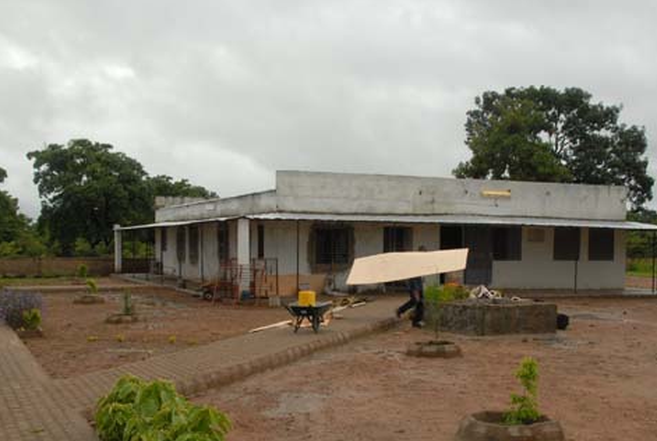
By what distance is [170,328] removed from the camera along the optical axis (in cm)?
1549

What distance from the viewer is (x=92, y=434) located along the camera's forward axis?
648 centimetres

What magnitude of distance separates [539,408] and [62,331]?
10.00 meters

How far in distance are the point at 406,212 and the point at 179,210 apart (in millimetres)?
10887

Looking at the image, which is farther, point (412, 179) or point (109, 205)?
point (109, 205)

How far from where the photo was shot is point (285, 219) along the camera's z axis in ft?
68.6

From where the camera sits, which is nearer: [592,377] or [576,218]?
[592,377]

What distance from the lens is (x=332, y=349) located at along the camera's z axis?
12.9m

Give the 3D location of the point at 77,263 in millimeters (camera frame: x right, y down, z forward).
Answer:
(-11121, 1897, 36038)

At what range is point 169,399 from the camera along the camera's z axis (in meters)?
5.58

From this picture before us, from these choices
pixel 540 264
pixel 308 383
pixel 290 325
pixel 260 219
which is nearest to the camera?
pixel 308 383

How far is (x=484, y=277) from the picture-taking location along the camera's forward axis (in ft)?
80.9

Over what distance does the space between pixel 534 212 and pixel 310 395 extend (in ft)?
59.7

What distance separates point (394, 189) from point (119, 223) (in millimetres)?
20484

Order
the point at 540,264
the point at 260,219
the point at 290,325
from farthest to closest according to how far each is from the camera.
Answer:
1. the point at 540,264
2. the point at 260,219
3. the point at 290,325

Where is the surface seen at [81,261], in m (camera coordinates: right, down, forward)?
(-11.02, 1.85, 36.32)

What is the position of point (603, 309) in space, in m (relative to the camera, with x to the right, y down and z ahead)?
(6.95, 2.24, 20.44)

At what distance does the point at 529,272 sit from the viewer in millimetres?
25219

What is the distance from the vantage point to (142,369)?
33.0ft

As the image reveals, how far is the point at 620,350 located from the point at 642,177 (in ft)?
134

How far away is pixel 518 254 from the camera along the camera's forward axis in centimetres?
2500

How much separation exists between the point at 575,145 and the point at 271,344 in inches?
1630

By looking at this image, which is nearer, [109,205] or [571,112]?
[109,205]
